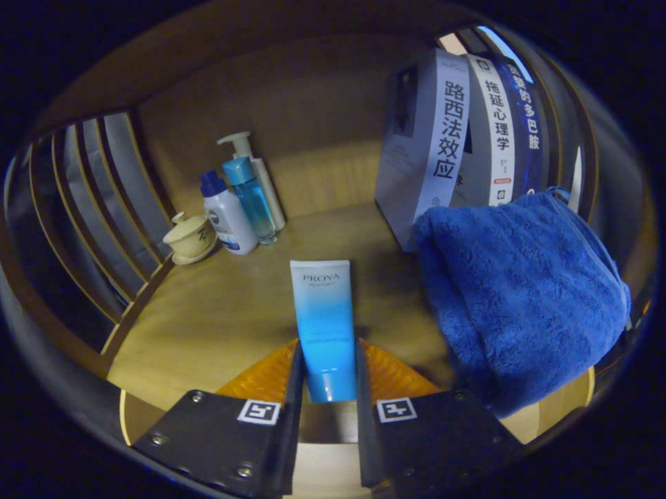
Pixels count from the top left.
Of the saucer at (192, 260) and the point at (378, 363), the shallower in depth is the point at (378, 363).
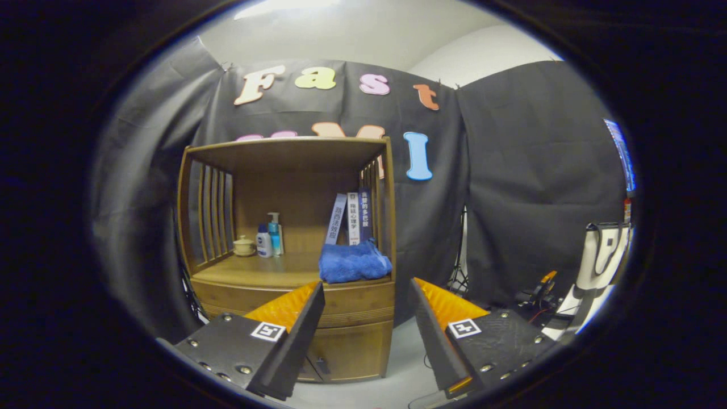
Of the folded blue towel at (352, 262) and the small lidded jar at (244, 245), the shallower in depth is the folded blue towel.
